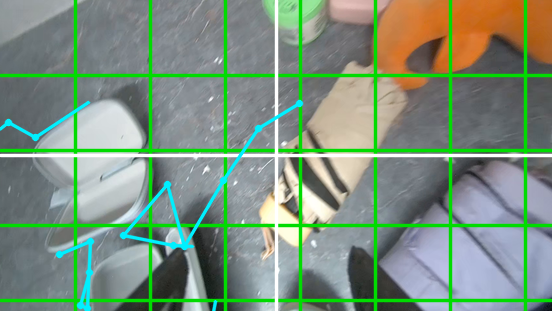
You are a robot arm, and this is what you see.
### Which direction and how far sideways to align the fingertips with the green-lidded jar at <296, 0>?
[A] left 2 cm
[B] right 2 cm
[B] right 2 cm

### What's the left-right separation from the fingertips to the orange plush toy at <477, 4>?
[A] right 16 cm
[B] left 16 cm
[A] right 16 cm

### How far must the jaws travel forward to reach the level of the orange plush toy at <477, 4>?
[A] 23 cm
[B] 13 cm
[B] 13 cm

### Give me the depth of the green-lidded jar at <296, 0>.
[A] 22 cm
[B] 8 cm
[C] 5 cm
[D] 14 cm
[A] 22 cm

